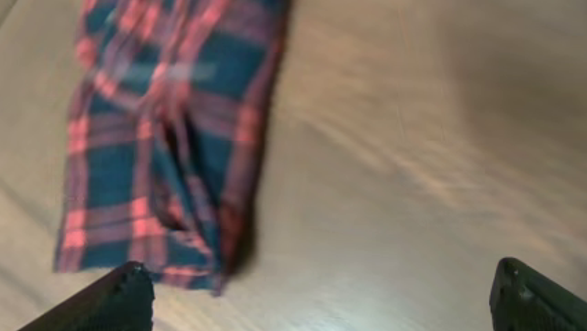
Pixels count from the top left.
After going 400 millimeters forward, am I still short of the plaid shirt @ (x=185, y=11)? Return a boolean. false
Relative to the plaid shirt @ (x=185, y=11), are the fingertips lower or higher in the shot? The fingertips are lower in the shot.
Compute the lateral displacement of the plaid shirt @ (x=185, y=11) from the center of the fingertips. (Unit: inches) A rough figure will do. Around 4 inches left.
